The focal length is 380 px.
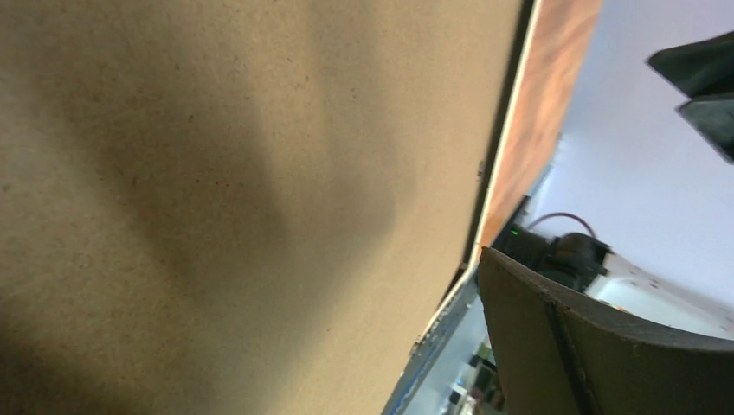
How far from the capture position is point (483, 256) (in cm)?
14.3

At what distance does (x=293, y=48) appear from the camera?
12.6 cm

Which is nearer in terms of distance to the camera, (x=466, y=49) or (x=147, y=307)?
(x=147, y=307)

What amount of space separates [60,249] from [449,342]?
0.593 m

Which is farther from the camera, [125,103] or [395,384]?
[395,384]

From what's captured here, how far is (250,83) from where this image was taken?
11.8cm

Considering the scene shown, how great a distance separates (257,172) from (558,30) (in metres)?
0.416

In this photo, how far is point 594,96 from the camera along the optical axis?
2.333 ft

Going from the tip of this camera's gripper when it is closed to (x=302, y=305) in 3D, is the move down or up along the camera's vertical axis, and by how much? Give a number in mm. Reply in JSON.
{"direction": "down", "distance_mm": 32}

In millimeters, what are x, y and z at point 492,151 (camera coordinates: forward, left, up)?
(353, -112, 56)

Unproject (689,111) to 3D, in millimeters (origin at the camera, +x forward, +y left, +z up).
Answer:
(283, -242, 77)

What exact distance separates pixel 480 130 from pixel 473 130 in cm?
1.8

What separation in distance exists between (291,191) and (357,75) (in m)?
0.057

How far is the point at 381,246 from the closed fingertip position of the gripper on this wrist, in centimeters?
9.7

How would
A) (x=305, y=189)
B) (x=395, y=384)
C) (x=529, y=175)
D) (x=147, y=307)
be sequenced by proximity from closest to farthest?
(x=147, y=307) → (x=305, y=189) → (x=395, y=384) → (x=529, y=175)

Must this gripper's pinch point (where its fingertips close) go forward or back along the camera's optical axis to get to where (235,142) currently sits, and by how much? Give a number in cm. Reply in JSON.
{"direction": "back", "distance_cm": 2.8}

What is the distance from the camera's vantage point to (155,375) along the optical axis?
7.5 cm

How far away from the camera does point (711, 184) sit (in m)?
0.685

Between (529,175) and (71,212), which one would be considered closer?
(71,212)

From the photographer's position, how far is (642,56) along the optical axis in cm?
63.0

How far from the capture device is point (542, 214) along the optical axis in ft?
3.089

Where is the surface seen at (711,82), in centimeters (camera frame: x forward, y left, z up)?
(33.0, -30.2, 11.5)

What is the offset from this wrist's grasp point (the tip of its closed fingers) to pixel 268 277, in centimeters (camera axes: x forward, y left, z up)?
(1.2, 4.4, -1.1)

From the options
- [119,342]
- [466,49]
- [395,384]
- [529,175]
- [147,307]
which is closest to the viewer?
[119,342]

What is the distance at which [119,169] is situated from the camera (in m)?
0.096

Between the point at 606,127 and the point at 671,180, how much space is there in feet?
0.523

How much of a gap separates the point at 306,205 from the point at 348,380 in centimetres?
18.9
